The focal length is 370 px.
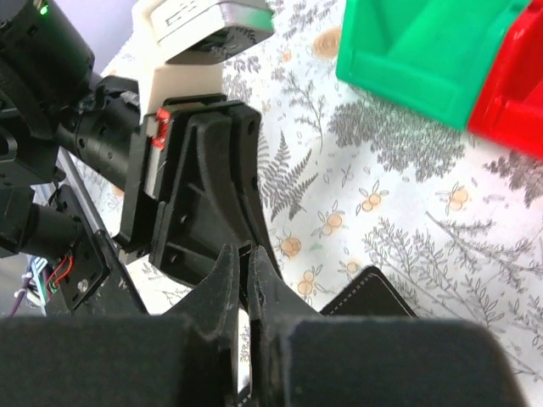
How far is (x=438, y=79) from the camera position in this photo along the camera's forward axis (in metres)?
0.267

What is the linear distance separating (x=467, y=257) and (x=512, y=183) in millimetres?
60

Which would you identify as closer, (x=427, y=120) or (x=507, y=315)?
(x=507, y=315)

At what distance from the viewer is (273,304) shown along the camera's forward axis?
84 millimetres

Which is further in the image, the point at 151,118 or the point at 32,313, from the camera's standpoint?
the point at 32,313

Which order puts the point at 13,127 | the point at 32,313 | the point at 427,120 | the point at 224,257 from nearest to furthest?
the point at 224,257, the point at 13,127, the point at 427,120, the point at 32,313

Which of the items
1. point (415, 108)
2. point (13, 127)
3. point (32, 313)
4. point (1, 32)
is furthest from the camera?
point (32, 313)

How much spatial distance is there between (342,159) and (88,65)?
215mm

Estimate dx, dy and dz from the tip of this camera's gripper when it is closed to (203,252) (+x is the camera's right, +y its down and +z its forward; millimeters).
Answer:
(-29, 8, 61)

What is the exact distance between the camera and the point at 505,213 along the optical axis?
25.8 cm

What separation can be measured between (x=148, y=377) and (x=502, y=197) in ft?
0.947

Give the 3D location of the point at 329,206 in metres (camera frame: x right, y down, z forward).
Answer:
(0.050, 0.003, 0.321)

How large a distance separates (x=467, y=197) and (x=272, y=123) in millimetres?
199

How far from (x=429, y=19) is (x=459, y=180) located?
0.135 meters

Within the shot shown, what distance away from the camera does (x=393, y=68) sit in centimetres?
28.9

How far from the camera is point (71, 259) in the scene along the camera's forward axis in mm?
446

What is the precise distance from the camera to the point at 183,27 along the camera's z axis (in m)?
0.157

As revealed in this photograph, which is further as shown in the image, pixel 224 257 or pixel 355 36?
pixel 355 36

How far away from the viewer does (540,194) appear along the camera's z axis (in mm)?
253

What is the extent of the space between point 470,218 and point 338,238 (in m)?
0.096

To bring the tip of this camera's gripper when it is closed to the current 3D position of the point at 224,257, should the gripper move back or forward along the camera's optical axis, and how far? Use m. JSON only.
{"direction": "back", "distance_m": 0.026}

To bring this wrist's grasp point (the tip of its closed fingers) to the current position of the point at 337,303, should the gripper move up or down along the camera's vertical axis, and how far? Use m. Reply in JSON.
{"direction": "down", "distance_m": 0.054}

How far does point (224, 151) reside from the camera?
18.6 cm

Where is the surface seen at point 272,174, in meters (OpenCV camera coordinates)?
(0.001, -0.029, 0.363)

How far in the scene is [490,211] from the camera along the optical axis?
0.861 feet

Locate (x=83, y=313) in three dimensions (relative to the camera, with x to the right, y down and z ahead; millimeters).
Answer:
(-220, 129, 413)

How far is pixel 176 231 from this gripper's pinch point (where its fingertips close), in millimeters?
73
